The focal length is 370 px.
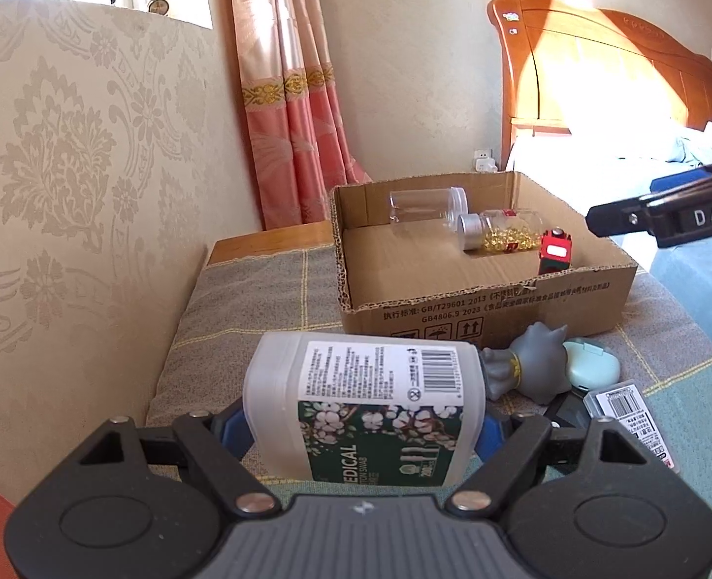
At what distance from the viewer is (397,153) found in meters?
1.420

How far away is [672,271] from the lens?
573 mm

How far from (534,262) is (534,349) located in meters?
0.155

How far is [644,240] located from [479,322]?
0.731 meters

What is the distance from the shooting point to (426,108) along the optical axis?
1.330m

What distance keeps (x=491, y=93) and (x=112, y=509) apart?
5.375ft

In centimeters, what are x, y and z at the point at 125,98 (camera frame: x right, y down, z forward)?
(-23.3, -19.6, 28.0)

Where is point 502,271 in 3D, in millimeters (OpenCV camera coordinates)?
(147, -19, 348)

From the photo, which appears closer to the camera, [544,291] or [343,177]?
[544,291]

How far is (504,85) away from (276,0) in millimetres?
932

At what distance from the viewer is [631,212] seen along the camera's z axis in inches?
5.31

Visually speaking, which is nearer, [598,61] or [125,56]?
[125,56]

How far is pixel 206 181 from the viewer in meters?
0.538

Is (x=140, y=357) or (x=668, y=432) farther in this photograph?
(x=140, y=357)

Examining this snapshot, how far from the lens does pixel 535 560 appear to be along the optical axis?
3.9 cm

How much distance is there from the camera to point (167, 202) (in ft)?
1.271

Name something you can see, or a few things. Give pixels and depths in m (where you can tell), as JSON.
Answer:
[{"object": "white cotton-swab container", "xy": [368, 385], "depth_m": 0.098}, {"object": "empty clear jar", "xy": [426, 206]}, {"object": "red toy engine", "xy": [554, 252], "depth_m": 0.293}, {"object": "mint-green case", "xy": [594, 365], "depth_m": 0.236}, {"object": "open cardboard box", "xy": [491, 311], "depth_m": 0.244}, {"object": "grey cat figurine", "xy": [534, 371], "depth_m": 0.226}]

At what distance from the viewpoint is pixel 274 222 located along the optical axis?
0.940 meters
